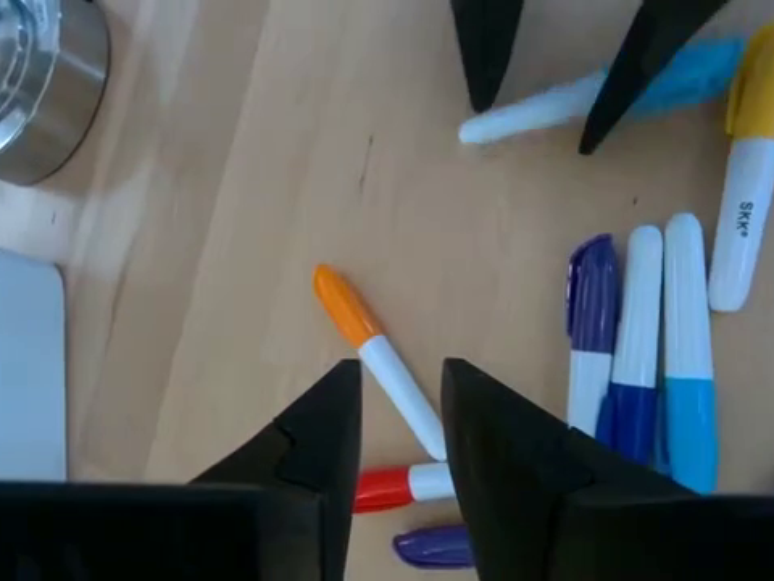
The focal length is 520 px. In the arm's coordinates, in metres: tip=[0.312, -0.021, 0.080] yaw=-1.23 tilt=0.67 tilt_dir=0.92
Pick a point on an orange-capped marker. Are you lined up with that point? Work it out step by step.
Orange-capped marker: at (370, 331)
Spot straight below the gripper: (469, 392)
Offset right in the image: about -0.035 m
Offset up in the image: about 0.023 m
Image right, in the arm's axes = (cos(yaw), sin(yaw)) = (cos(-1.23), sin(-1.23)) = (0.334, -0.942)
Image up, in the arm's axes = (-sin(yaw), cos(yaw)) = (0.942, 0.334)
Move = offset right * image right + offset up * image up = -0.035 * (0.334, -0.942) + 0.023 * (0.942, 0.334) = (0.010, 0.041) m
Target = tip + move = (0.312, -0.021) + (0.010, 0.041) = (0.322, 0.020) m
Distance to move = sqrt(0.010^2 + 0.041^2) = 0.042 m
Lined up (within 0.02 m)? 0.042 >= 0.02, so no
